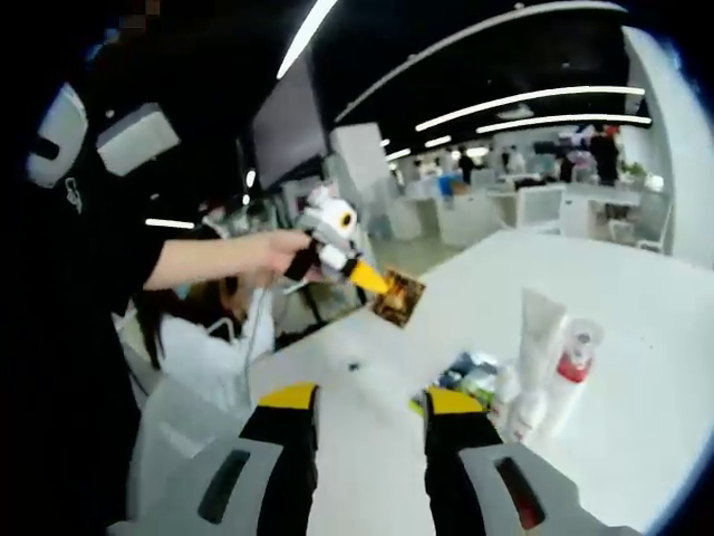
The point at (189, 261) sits 27 centimetres from the camera.
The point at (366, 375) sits 43 centimetres from the camera.
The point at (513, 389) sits 19 centimetres from the camera.
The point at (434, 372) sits 38 centimetres from the camera.
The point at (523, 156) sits 375 centimetres from the camera.
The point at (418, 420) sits 30 centimetres from the camera.
